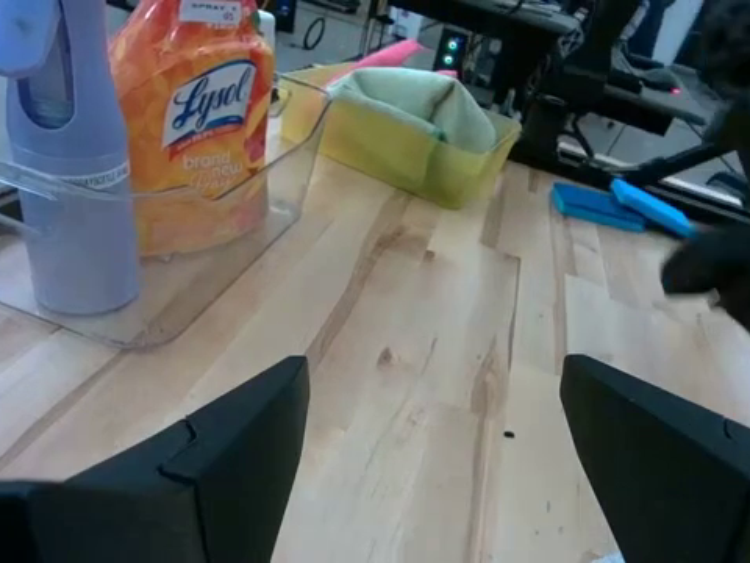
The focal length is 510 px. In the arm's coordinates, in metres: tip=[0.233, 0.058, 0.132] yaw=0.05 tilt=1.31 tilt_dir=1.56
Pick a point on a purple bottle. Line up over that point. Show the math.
Purple bottle: at (47, 44)
Spot straight below the gripper: below the image
Offset right in the image ≈ -0.158 m
Offset up in the image ≈ 0.145 m
Image right, in the arm's axes = (cos(yaw), sin(yaw)) = (cos(0.05), sin(0.05)) = (0.999, 0.050)
Image up, in the arm's axes = (-sin(yaw), cos(yaw)) = (-0.050, 0.999)
Move = offset right * image right + offset up * image up = -0.158 * (0.999, 0.050) + 0.145 * (-0.050, 0.999) = (-0.165, 0.137) m
New position = tip + move = (0.233, 0.058) + (-0.165, 0.137) = (0.068, 0.195) m
Distance to move = sqrt((-0.165)^2 + 0.137^2) = 0.214 m
Already lined up (within 0.02 m)? 0.214 >= 0.02, so no
